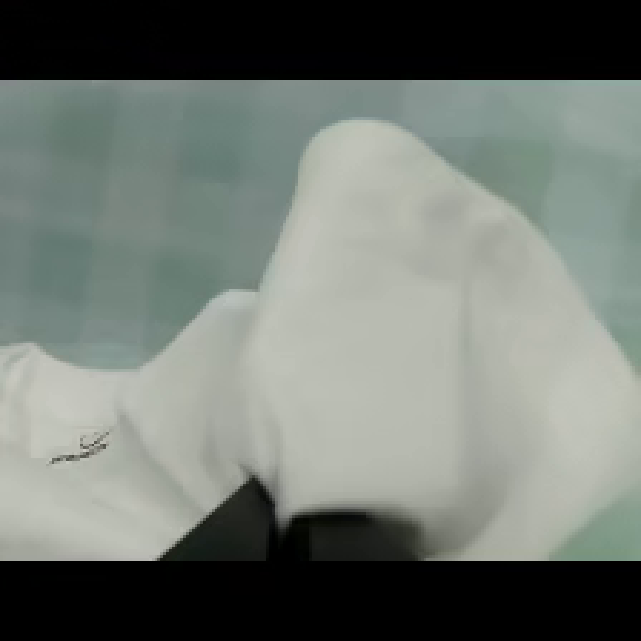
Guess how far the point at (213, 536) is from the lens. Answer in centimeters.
approx. 14 centimeters
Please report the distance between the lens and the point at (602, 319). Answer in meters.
approx. 0.33 meters
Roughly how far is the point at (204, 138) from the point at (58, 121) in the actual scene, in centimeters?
approx. 9 centimeters
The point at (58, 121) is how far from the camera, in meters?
approx. 0.39 meters
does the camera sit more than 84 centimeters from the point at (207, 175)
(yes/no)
no
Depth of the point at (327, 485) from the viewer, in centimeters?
approx. 15 centimeters
